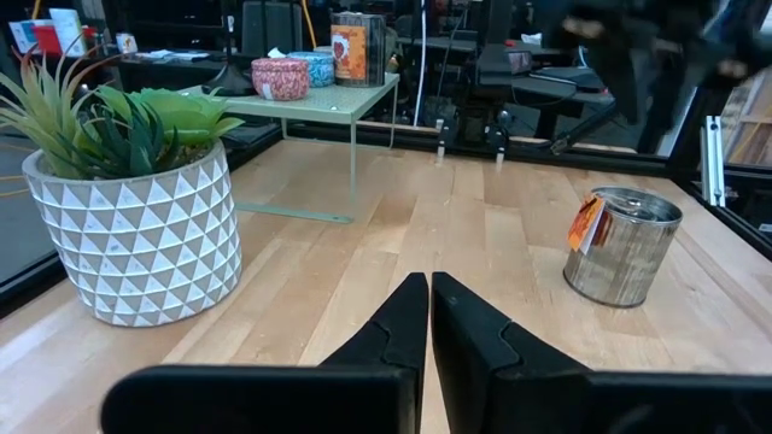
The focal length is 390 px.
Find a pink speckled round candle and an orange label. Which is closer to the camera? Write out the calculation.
Pink speckled round candle: pixel (280, 74), depth ≈ 41.5 cm
Orange label: pixel (350, 35), depth ≈ 51.4 cm
Compare the depths: 41.5 < 51.4
Closer: pink speckled round candle
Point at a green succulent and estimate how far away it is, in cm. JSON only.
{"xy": [191, 113], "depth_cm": 27.4}
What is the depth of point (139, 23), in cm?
285.6
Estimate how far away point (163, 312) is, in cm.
29.8
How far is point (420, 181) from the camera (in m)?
0.595
